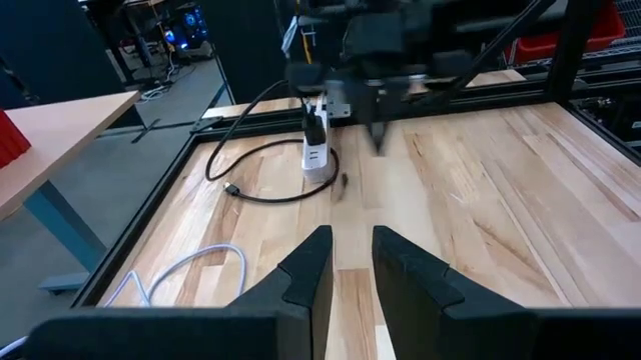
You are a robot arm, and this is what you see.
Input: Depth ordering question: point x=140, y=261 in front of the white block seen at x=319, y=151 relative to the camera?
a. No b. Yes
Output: b. Yes
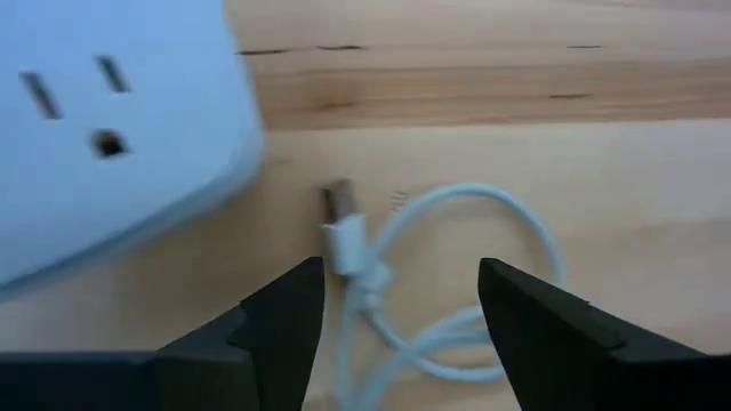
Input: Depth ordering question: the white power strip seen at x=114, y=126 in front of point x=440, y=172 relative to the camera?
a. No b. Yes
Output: b. Yes
